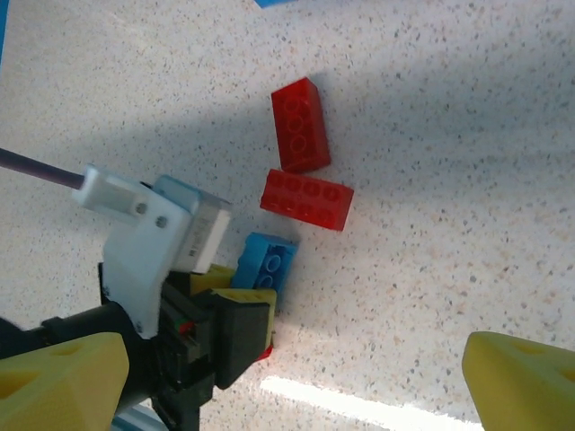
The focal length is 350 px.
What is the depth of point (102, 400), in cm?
8.3
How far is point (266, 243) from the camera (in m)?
0.239
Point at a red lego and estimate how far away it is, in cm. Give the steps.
Pixel: (300, 127)
Edge pixels: (292, 84), (307, 170)
Size in pixels = √((307 − 292)² + (170 − 84)²) = 87 px
Real size ≈ 6.6 cm
Depth = focal length × real size / size in pixels = 350 × 6.6 / 87 = 26.6 cm
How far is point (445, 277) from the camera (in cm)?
21.5
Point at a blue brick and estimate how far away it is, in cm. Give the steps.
Pixel: (264, 264)
Edge pixels: (240, 256), (287, 273)
Size in pixels = √((287 − 240)² + (273 − 256)²) = 50 px
Real size ≈ 3.8 cm
Depth = focal length × real size / size in pixels = 350 × 3.8 / 50 = 26.6 cm
